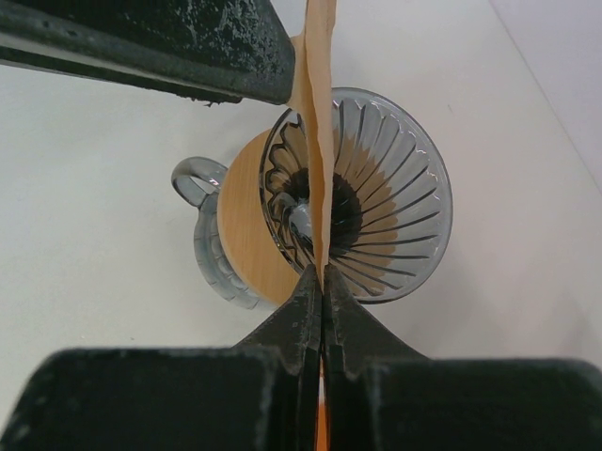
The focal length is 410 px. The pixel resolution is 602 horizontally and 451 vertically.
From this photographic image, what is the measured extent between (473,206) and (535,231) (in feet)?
0.338

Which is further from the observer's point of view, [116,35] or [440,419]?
[116,35]

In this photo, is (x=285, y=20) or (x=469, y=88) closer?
(x=285, y=20)

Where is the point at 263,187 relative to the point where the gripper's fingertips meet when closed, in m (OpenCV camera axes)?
(-0.024, -0.034, 0.032)

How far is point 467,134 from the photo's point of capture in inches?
18.26

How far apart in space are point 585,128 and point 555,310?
0.254 m

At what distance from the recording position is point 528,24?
50.8cm

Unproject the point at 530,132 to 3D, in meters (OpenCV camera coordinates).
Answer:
(0.300, -0.121, 0.510)

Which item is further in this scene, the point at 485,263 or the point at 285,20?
the point at 485,263

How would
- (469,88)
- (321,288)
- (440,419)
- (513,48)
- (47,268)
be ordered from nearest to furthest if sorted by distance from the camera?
1. (440,419)
2. (321,288)
3. (47,268)
4. (469,88)
5. (513,48)

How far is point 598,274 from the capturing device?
0.513 meters

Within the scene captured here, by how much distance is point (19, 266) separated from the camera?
278 millimetres

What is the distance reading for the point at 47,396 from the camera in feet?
0.105

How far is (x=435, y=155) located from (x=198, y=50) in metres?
0.176

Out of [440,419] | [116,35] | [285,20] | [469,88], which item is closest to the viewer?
[440,419]

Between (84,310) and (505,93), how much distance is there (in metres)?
0.520

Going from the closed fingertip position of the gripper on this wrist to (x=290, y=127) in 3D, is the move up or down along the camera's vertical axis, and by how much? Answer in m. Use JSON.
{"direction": "up", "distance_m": 0.064}

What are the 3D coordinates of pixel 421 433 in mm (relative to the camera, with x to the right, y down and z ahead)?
(9, 15, 29)

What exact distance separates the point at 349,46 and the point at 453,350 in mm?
331

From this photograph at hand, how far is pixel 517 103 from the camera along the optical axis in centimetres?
51.2

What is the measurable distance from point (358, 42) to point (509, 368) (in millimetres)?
447

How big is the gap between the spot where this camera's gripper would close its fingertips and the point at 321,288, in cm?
3.3

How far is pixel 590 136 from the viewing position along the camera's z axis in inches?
20.54

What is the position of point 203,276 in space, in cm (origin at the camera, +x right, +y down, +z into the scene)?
(-7.5, 4.0, 32.0)

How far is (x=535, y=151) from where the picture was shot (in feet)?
1.665

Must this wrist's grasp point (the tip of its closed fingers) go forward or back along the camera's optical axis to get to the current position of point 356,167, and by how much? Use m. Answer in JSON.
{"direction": "forward", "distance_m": 0.098}

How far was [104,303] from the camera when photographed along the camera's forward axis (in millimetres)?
292
